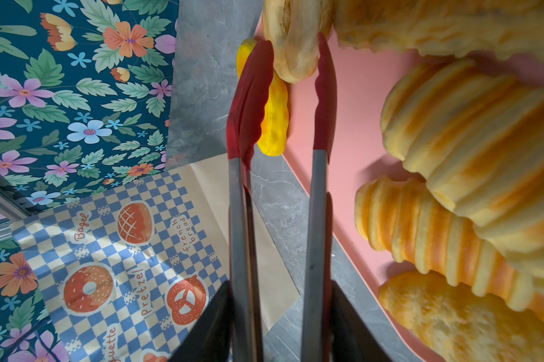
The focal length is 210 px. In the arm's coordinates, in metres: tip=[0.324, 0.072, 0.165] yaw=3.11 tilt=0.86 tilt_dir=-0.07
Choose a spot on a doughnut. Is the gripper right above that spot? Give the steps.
Doughnut: pixel (295, 37)
Where the gripper would land: (386, 197)
Error right in the image ~ -0.077 m
Error up in the image ~ 0.107 m
Image right, in the arm's axes = (cos(yaw), sin(yaw)) = (cos(3.11), sin(3.11)) = (-1.000, 0.032)
Image up, in the arm's axes = (-sin(yaw), cos(yaw)) = (-0.032, -1.000)
Move = error right * image right + error up * image up = -0.077 * (-1.000, 0.032) + 0.107 * (-0.032, -1.000) = (0.074, -0.109) m
Target = tip + move = (0.324, 0.072) + (0.074, -0.109) = (0.398, -0.037) m
Distance to move = sqrt(0.074**2 + (-0.109)**2) = 0.132 m
Lined up (within 0.02 m)? 0.132 >= 0.02, so no
